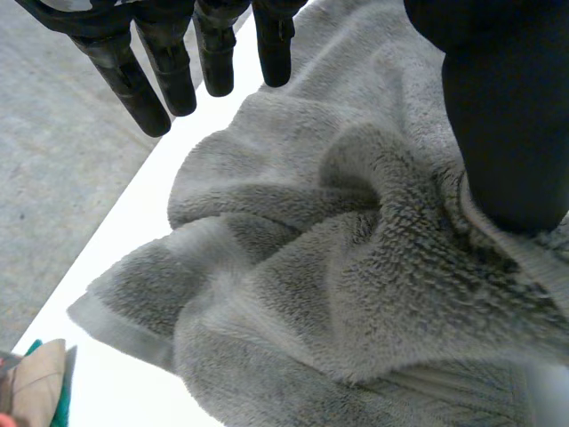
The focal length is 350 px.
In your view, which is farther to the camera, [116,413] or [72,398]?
[72,398]

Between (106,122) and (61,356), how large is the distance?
0.390m

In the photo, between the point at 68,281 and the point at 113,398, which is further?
the point at 68,281

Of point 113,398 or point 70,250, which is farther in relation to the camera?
point 70,250

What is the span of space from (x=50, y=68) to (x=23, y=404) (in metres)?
0.468

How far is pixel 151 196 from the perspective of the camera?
20.41 inches

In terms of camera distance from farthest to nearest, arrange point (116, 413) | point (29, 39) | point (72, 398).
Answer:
point (29, 39), point (72, 398), point (116, 413)

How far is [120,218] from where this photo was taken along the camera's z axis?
55.7 centimetres

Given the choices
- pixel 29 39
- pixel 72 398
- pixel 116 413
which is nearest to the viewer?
pixel 116 413

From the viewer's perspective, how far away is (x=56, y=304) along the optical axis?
1.702 ft

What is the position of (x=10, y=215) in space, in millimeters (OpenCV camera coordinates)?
(-418, -1, 525)

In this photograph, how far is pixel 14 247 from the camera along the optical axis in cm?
53.4

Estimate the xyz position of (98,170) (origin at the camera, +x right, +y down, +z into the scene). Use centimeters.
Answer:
(-31.8, -7.8, 58.9)

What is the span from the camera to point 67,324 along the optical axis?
1.447 feet

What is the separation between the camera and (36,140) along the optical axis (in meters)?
0.531

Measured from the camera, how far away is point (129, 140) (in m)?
0.613

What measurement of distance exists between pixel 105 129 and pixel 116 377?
1.430 feet

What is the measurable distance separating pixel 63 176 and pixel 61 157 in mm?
30

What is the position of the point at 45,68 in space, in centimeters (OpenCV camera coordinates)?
(-36.3, -22.4, 52.4)

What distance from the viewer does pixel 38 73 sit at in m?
0.520

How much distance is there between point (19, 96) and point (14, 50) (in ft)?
0.208

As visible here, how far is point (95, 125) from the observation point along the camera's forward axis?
0.576 metres

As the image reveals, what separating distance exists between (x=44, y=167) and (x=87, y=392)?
1.258ft
